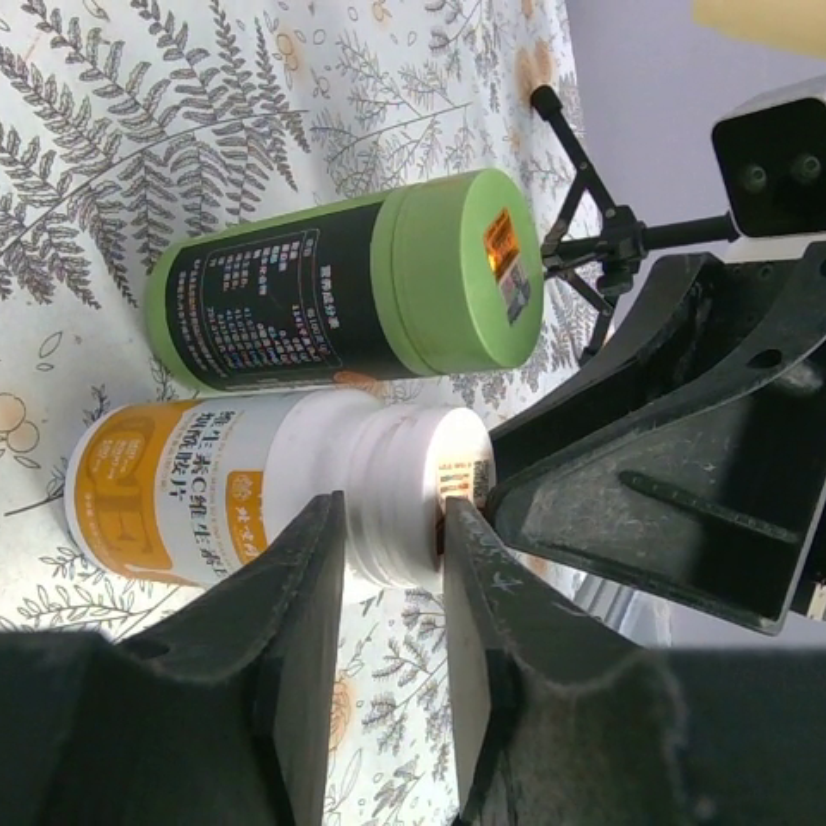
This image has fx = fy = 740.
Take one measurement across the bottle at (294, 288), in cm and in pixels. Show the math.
Actual span ≈ 11.4 cm
Endpoints: (145, 304), (540, 264)
Span in pixels = √((540 − 145)² + (304 − 264)²) = 397 px
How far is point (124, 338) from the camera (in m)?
0.21
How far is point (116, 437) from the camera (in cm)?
18.7
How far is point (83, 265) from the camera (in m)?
0.20
